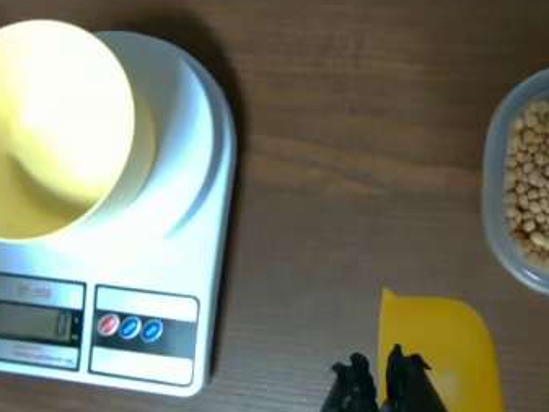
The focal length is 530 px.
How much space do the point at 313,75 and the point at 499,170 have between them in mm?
151

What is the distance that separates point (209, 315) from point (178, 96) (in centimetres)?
13.3

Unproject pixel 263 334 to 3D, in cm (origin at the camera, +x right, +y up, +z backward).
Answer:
(-0.6, -8.1, -33.8)

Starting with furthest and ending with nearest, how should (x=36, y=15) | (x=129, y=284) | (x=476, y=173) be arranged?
(x=36, y=15) > (x=129, y=284) > (x=476, y=173)

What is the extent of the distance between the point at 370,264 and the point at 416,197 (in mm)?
51

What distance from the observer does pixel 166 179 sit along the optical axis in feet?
1.073

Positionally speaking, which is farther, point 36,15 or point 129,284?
point 36,15

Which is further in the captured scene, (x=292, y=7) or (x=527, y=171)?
(x=292, y=7)

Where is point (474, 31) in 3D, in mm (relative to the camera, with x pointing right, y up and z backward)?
(132, 115, -332)

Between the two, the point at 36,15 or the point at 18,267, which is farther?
the point at 36,15

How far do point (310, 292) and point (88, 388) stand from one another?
0.157 m

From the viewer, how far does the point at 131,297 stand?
341 mm

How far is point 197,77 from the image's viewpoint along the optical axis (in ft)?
1.094

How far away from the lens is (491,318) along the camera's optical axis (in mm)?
304

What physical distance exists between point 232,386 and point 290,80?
0.202 metres

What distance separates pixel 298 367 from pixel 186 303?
0.259ft

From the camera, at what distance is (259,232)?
348 mm

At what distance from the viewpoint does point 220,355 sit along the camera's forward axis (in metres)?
0.343

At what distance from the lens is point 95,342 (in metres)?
0.347

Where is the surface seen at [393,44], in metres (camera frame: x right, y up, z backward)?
(0.079, 0.107, -0.345)

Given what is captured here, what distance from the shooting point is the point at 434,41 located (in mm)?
338

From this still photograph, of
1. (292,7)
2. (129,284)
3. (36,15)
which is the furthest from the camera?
(36,15)

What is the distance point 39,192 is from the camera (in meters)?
0.344
